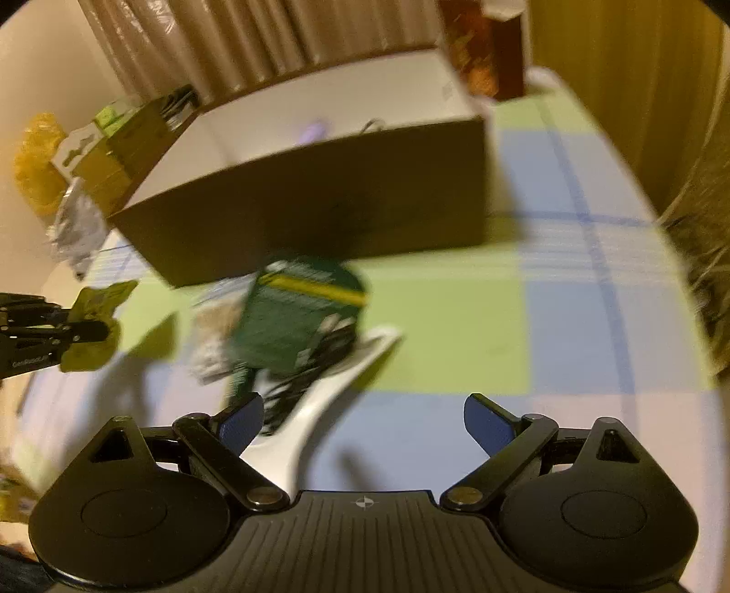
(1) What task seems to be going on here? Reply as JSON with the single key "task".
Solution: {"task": "moving items between the table and an open box"}
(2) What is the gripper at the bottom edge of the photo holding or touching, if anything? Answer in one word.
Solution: Nothing
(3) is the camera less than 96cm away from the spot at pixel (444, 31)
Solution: Yes
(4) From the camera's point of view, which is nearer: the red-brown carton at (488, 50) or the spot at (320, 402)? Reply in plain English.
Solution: The spot at (320, 402), it seems.
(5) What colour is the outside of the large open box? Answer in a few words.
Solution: Dark brown
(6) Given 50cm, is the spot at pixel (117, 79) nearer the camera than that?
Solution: No
